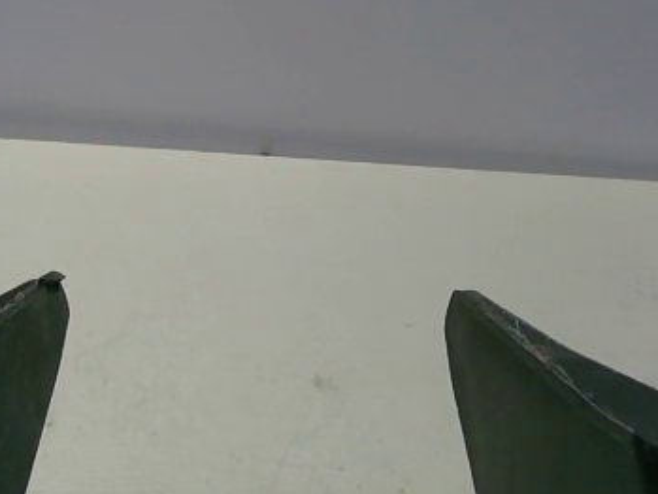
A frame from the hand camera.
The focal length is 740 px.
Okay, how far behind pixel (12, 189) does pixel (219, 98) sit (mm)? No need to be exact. 98 mm.
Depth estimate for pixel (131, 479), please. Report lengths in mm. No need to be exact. 457 mm.
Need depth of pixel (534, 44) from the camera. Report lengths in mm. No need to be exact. 728 mm.
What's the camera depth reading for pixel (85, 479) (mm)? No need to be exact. 448 mm.
